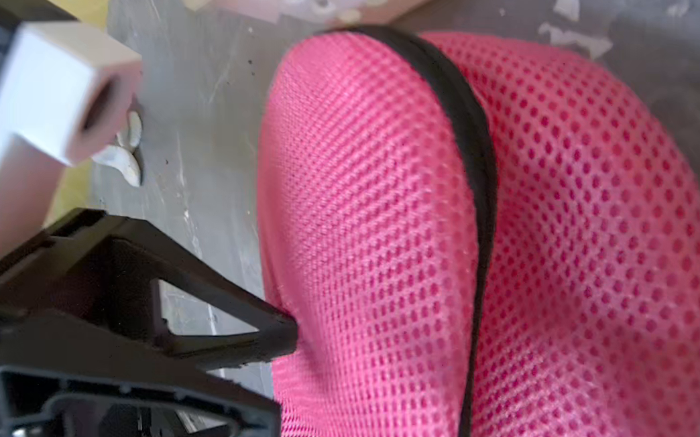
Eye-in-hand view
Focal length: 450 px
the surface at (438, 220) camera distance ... 11.3 cm
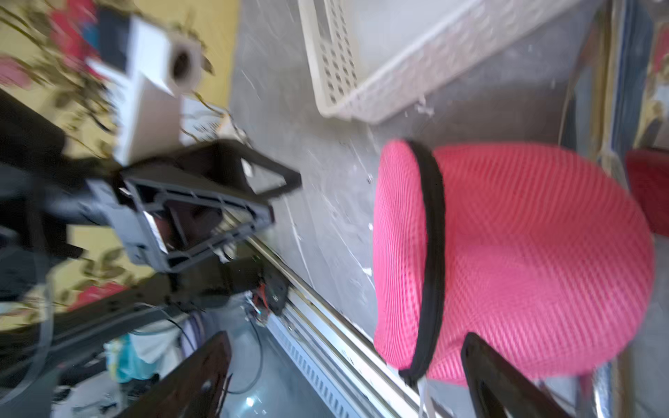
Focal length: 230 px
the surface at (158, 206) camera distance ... 15.2 cm
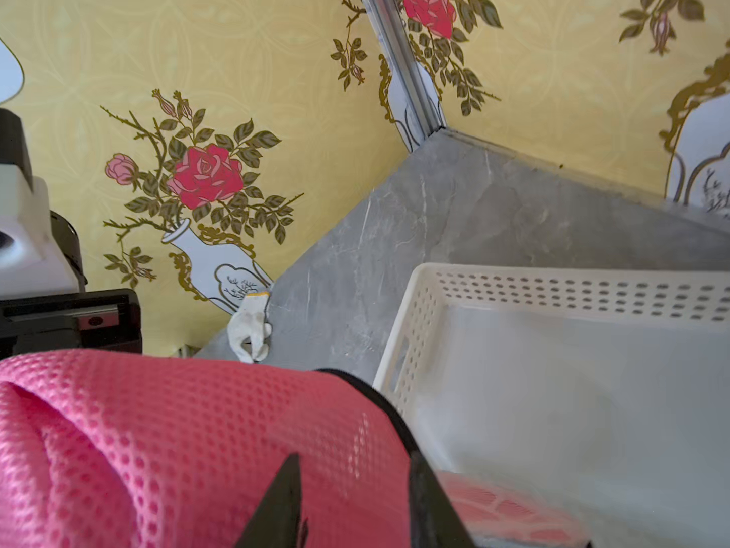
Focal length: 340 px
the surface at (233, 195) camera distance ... 65.5 cm
